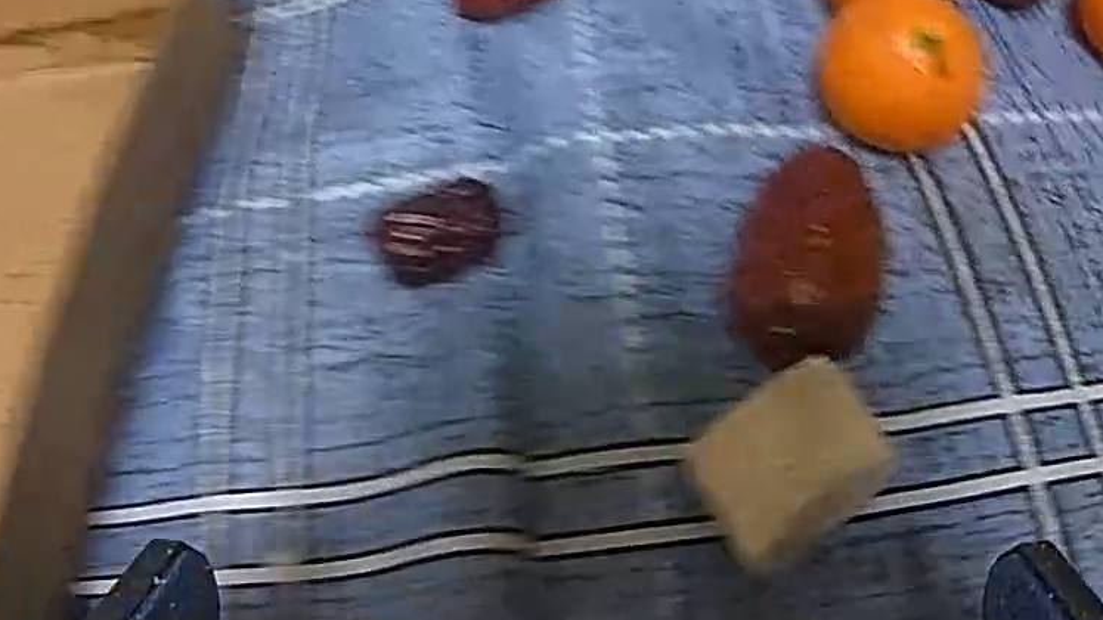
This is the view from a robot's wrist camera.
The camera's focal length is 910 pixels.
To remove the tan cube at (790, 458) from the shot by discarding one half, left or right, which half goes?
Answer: right
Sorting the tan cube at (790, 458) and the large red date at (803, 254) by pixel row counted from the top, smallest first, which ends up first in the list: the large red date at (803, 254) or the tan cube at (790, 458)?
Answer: the large red date
